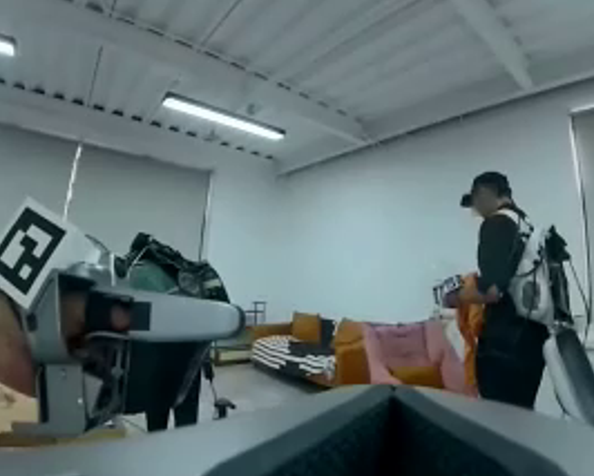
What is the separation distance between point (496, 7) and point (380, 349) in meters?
2.513

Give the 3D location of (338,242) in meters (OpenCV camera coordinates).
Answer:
(0.507, 0.058, 4.181)

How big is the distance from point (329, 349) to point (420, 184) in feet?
6.956

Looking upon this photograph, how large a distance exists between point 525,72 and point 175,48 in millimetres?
2821

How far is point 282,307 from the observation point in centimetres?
496.9

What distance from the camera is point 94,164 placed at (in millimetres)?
4256

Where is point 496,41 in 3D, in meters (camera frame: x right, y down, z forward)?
(1.278, -1.336, 1.742)

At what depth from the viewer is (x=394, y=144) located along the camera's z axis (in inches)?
143.45

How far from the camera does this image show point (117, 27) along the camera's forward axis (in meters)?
2.263

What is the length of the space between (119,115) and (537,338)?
4889 millimetres

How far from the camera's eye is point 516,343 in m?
1.165

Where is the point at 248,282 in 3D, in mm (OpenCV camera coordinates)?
(-725, 666, 5139)

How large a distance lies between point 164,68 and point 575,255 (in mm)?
3624

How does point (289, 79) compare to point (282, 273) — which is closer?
point (289, 79)

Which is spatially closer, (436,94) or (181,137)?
(436,94)

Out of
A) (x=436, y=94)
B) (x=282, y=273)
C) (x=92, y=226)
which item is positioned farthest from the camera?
(x=282, y=273)

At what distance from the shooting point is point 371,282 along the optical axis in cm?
368.3

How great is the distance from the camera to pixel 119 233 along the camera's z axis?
173.31 inches

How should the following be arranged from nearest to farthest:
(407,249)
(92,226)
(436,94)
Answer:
(436,94)
(407,249)
(92,226)

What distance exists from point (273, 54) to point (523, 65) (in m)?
2.049

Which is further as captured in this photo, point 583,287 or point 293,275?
point 293,275

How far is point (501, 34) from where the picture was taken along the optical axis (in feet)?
5.746

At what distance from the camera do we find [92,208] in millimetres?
4247
